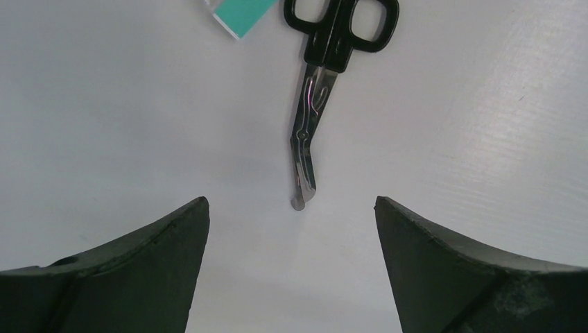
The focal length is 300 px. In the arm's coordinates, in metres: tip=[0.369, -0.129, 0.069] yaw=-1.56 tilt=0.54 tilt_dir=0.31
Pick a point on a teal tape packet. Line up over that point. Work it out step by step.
Teal tape packet: pixel (238, 14)
Spot straight below the gripper: (307, 165)
Offset right in the picture ≈ -0.038 m
Offset up in the picture ≈ 0.090 m
Picture right, in the arm's axes = (cos(yaw), sin(yaw)) = (cos(-1.56), sin(-1.56)) = (0.011, -1.000)
Picture up, in the arm's axes = (-sin(yaw), cos(yaw)) = (1.000, 0.011)
Move = offset right × picture right + offset up × picture up = -0.038 × (0.011, -1.000) + 0.090 × (1.000, 0.011) = (0.090, 0.039) m
New position = tip + move = (0.369, -0.129) + (0.090, 0.039) = (0.459, -0.090) m
Length of the move = √(0.090² + 0.039²) = 0.098 m
Lined up already (within 0.02 m)? 0.098 ≥ 0.02, so no
